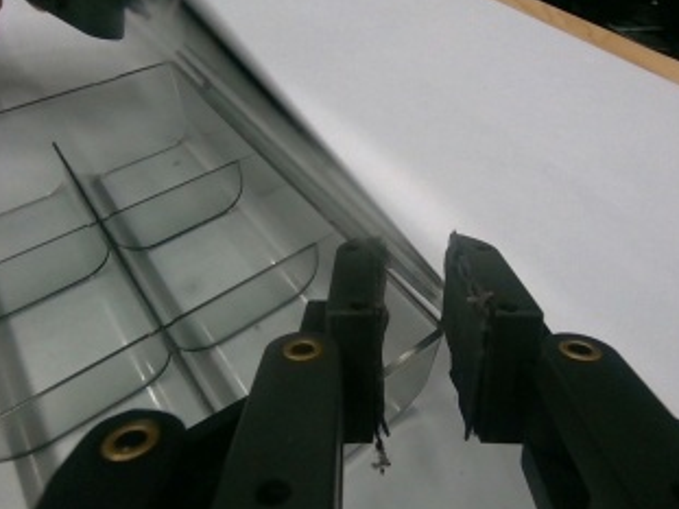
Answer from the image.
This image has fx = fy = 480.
Of the two, the point at (20, 324) and the point at (474, 188), which is closest to the camera? Tell me briefly.
The point at (20, 324), by the look of it.
What's the distance from my viewpoint to the point at (267, 88)? Answer in a sentence.
That's 293 mm.
Guess how far the point at (60, 315) is from the lens. Tell me briefly.
About 183 mm from the camera.
Which object, the point at (612, 481) or the point at (634, 195), has more distance to the camera? Answer in a sentence.
The point at (634, 195) is deeper.
Estimate the camera's range to the point at (256, 433). Answer in a sentence.
It's 57 mm away.
What's the length of the vector from the point at (612, 481) to the point at (20, 324)? Answer in a sentence.
That's roughly 197 mm.
Compute the norm of the vector from the point at (60, 315) to the point at (256, 433). Answer in a sentence.
That's roughly 157 mm.
